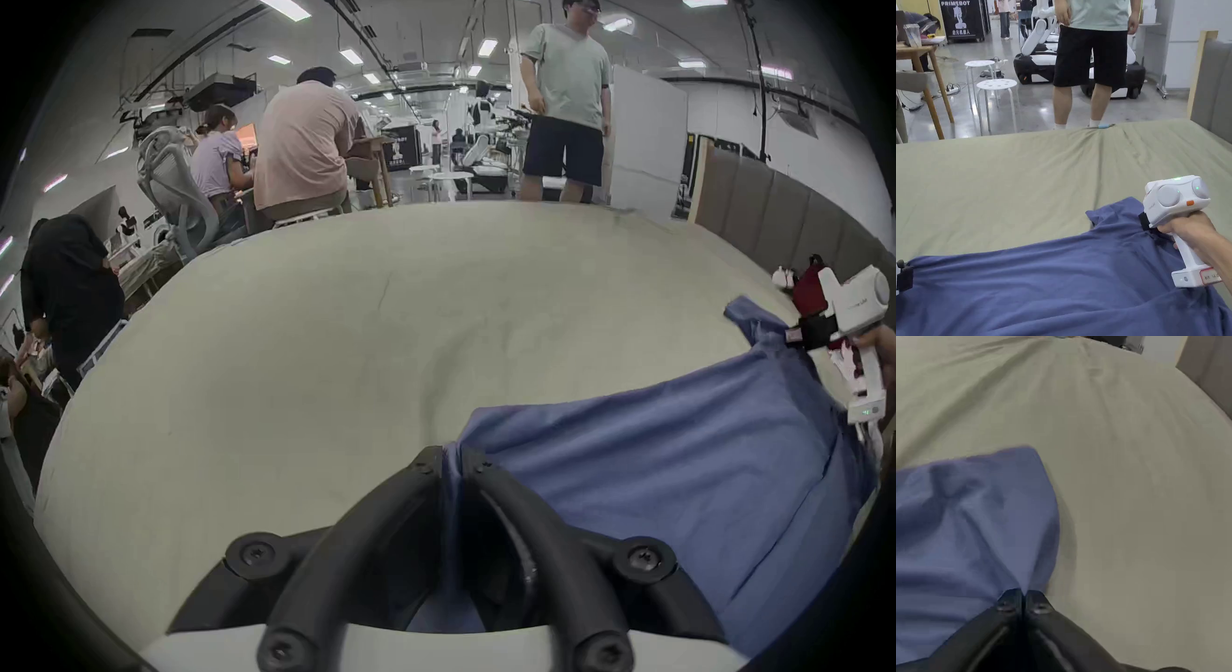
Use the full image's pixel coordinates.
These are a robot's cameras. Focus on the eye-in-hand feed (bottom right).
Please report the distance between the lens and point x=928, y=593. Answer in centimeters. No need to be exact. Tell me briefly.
The estimated depth of point x=928, y=593 from the camera is 10 centimeters.

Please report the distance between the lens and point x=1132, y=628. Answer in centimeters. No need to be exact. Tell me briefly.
The estimated depth of point x=1132, y=628 from the camera is 13 centimeters.

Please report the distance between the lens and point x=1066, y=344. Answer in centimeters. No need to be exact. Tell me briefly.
The estimated depth of point x=1066, y=344 from the camera is 45 centimeters.

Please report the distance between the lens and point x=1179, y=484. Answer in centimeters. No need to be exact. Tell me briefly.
The estimated depth of point x=1179, y=484 from the camera is 22 centimeters.

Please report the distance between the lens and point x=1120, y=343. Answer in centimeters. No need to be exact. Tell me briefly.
The estimated depth of point x=1120, y=343 from the camera is 198 centimeters.

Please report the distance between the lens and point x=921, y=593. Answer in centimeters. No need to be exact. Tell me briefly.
The estimated depth of point x=921, y=593 from the camera is 10 centimeters.

